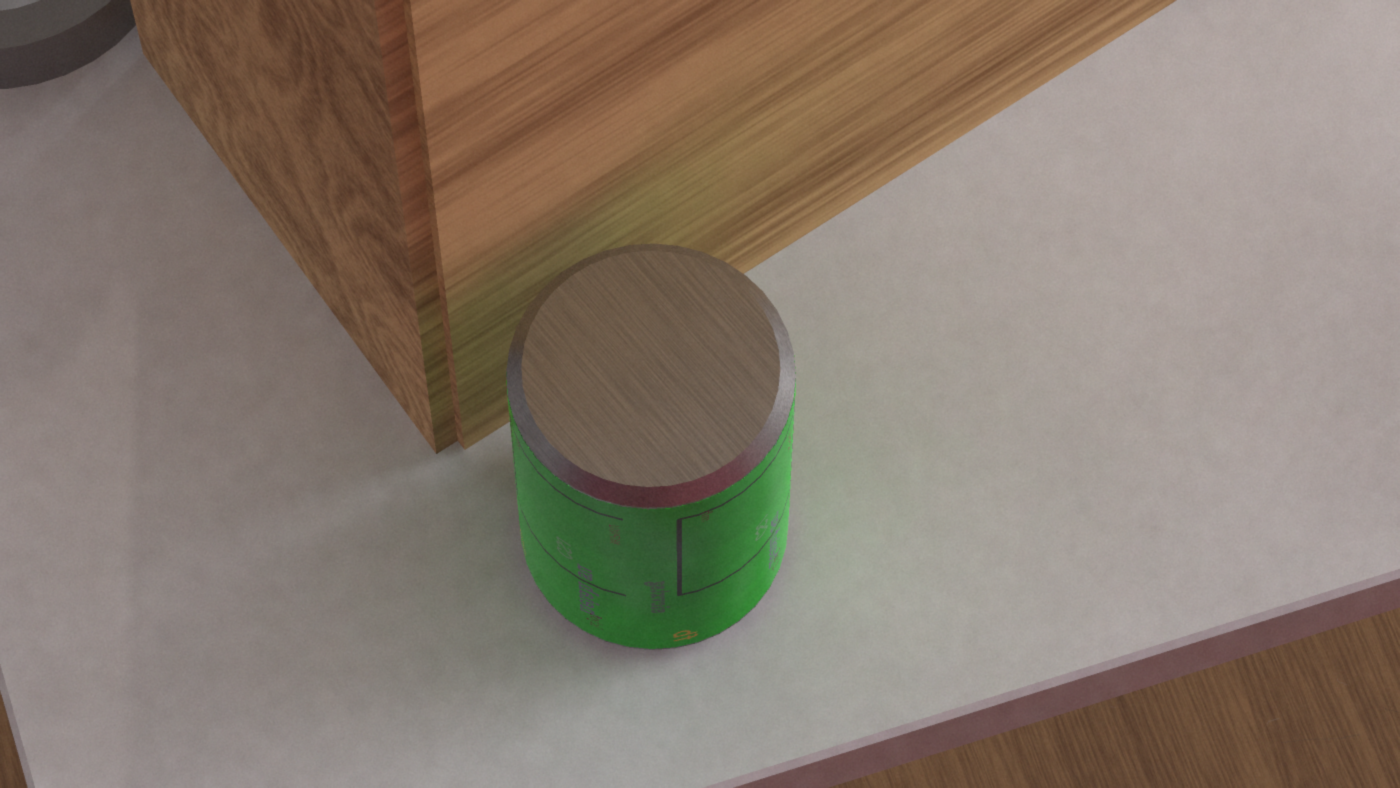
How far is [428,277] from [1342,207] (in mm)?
287

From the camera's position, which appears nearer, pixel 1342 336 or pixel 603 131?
pixel 603 131

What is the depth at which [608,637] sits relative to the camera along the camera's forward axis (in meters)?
1.185

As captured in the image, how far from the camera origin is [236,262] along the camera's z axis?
1.240 metres

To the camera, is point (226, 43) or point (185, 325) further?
point (185, 325)

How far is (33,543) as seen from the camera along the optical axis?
47.43 inches

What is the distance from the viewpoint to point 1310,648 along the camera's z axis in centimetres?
202.4

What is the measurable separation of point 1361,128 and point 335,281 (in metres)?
0.301

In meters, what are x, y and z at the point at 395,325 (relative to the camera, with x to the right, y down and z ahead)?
(-0.082, -0.018, 1.164)

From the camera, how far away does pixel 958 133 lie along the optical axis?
1253mm

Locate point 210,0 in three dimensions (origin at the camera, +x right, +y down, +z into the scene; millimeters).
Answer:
(-128, -103, 1138)

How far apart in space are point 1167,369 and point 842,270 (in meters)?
0.096

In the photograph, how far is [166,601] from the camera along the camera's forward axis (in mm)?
1198

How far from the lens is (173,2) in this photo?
3.884 feet

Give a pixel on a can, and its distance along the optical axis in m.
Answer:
(652,444), 1.097 m

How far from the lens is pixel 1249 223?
1.245 metres

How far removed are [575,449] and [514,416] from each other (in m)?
0.019

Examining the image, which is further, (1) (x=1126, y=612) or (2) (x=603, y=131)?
(1) (x=1126, y=612)
